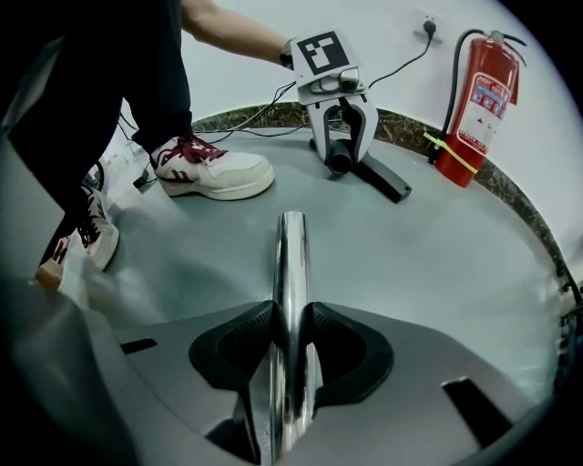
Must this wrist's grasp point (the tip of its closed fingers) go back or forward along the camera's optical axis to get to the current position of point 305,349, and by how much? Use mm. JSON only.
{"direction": "back", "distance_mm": 19}

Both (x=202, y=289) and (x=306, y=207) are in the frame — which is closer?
(x=202, y=289)

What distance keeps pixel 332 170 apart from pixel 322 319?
21.7 cm

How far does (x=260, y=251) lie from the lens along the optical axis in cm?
17.3

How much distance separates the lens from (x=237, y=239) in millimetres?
186

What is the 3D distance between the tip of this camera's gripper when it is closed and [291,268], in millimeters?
26

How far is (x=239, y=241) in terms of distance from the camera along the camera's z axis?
0.184 m

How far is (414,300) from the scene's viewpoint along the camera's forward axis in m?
0.119

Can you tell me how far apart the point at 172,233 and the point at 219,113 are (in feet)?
2.210

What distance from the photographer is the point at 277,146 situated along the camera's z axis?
36.1 centimetres

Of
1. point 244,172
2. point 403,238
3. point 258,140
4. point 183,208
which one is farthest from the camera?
point 258,140

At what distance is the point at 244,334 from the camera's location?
0.070 metres

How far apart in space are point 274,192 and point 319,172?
0.104 m

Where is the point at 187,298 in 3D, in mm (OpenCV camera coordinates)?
(-134, 82, 141)

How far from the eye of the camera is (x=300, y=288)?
0.106 m

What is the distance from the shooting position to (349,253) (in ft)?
0.530

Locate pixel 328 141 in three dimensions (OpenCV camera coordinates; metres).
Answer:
(0.059, -0.149, 0.194)

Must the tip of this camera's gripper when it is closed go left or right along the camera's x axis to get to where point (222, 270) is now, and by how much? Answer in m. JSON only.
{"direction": "left", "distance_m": 0.081}

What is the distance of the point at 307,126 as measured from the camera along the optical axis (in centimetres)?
44.0

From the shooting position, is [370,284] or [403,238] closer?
[370,284]

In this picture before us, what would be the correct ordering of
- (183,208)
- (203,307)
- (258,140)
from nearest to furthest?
(203,307) < (183,208) < (258,140)

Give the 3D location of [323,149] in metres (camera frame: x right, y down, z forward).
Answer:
(0.052, -0.137, 0.200)

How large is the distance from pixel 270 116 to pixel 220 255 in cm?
58.0

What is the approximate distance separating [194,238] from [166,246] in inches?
2.50

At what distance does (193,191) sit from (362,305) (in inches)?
13.44

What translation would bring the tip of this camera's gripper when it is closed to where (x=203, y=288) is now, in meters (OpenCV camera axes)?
(-0.103, 0.016, 0.042)

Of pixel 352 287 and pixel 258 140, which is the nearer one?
pixel 352 287
